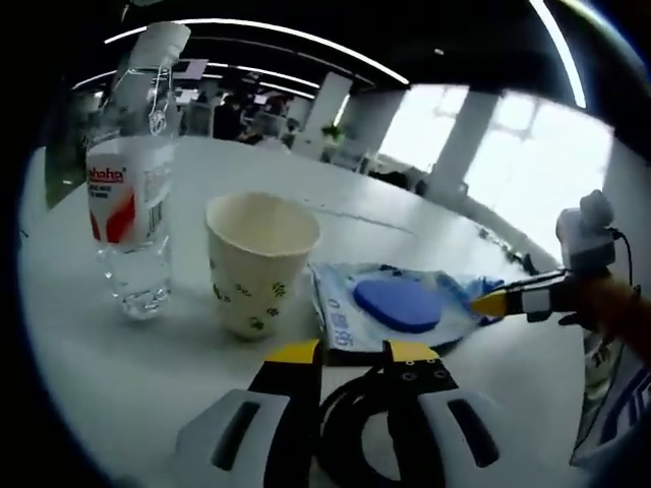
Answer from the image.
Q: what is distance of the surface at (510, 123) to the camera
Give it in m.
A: 1.792 m
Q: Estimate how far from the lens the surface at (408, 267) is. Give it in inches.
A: 12.6 in
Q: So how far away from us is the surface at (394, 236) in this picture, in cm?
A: 41.7 cm
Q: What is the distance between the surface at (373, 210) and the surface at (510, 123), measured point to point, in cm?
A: 282.1 cm
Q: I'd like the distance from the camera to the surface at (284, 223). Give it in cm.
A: 13.7 cm
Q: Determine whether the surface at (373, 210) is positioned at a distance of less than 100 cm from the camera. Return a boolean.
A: true
